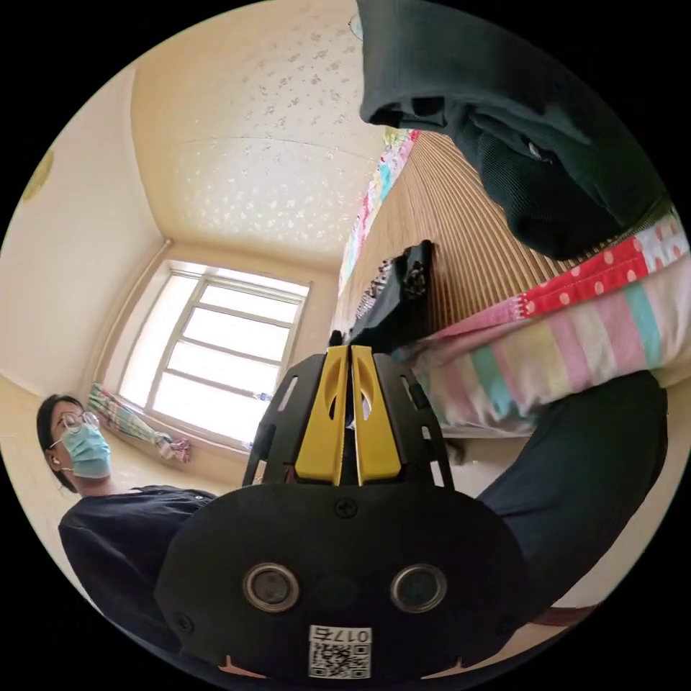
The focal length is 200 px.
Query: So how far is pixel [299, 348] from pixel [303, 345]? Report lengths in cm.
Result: 4.4
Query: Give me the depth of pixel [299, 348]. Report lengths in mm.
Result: 1814
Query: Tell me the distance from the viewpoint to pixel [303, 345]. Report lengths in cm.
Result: 182.6
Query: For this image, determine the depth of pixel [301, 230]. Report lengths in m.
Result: 1.716
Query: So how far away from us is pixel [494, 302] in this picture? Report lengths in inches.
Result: 6.6
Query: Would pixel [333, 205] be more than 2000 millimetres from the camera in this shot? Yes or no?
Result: no
